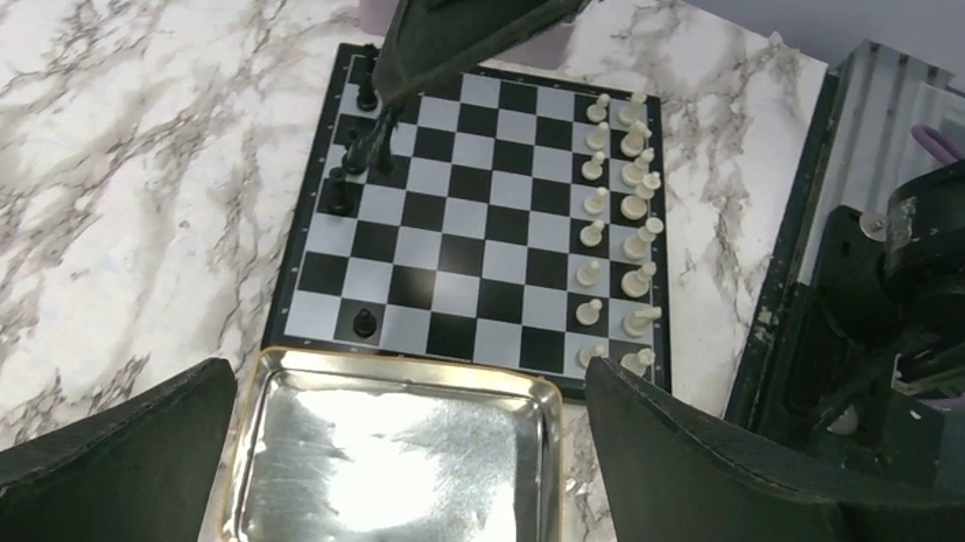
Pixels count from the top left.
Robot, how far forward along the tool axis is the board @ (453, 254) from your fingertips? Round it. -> About 22 cm.
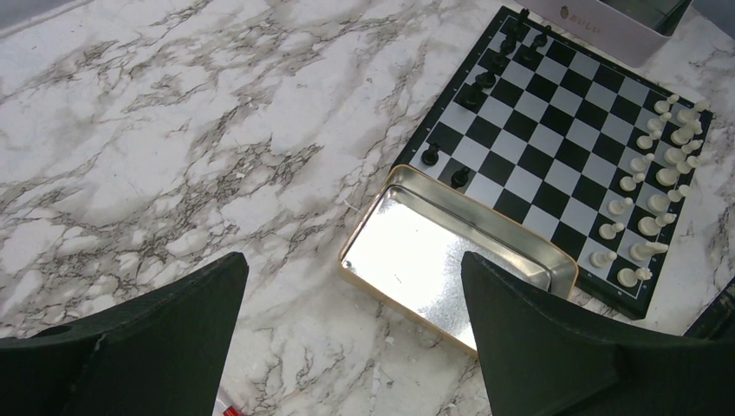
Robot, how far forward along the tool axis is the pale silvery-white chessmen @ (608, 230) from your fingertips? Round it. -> About 14 cm.
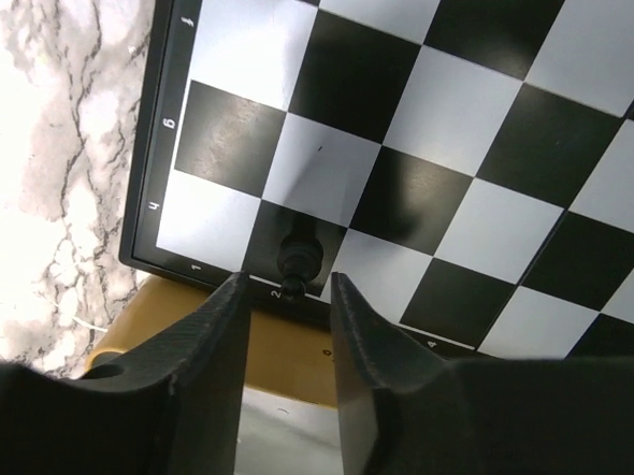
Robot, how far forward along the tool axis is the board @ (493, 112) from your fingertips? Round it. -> About 3 cm.
